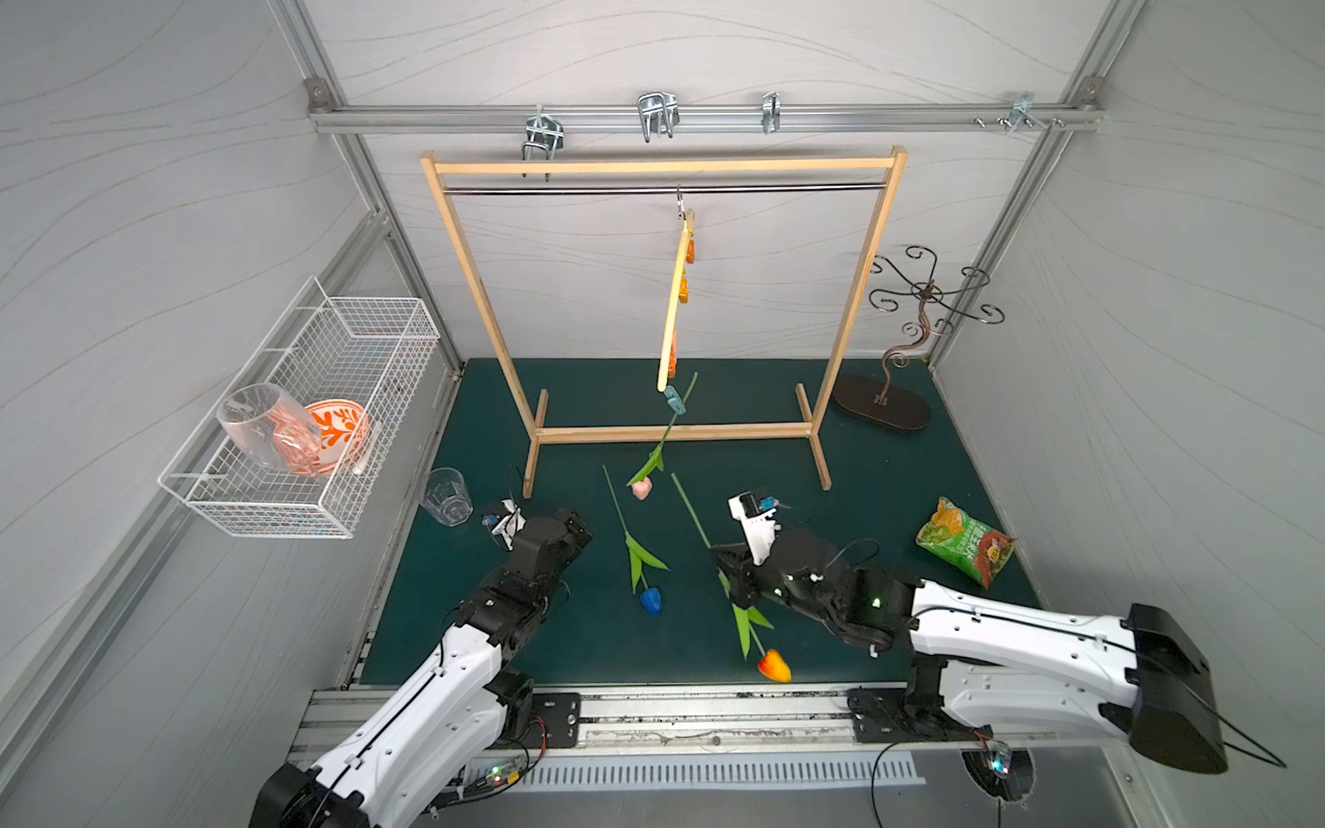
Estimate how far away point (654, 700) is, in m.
0.776
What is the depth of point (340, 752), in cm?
44.2
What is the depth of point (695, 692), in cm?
78.4
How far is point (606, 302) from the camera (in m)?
1.133
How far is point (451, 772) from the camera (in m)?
0.559
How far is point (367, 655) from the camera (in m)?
0.815
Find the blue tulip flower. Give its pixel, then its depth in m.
(653, 600), 0.839 m
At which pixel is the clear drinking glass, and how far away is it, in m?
(447, 498), 0.988 m
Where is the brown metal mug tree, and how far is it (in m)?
(858, 397), 1.145 m
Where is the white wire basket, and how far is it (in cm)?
(354, 366), 78.9 cm
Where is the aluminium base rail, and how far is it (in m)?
(653, 723), 0.762 m
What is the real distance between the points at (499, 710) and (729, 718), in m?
0.347
